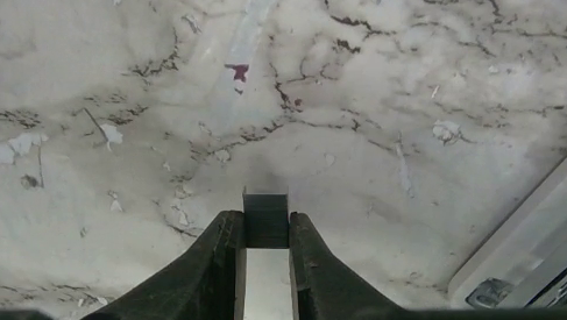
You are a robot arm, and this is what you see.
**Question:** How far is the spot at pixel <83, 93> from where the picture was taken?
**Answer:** 15.1 centimetres

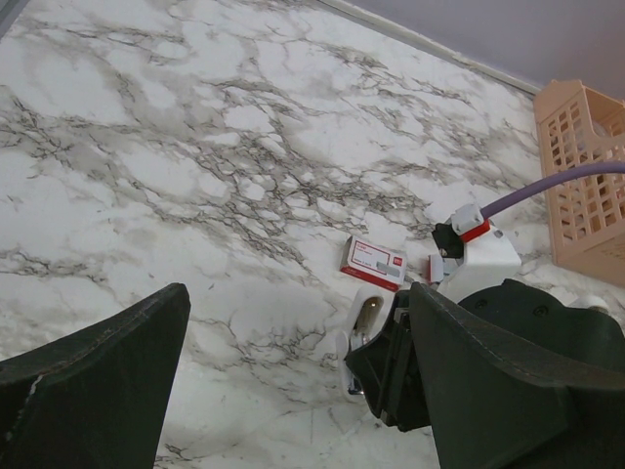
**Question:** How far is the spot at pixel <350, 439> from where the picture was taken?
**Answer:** 38.5 centimetres

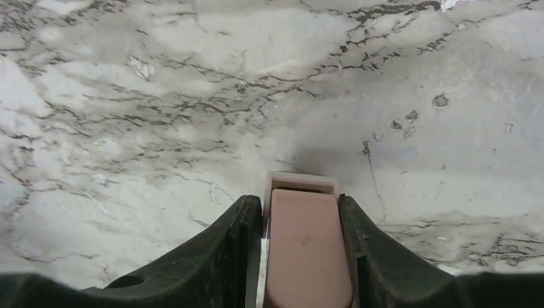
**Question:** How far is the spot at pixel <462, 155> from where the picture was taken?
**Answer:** 15.4 centimetres

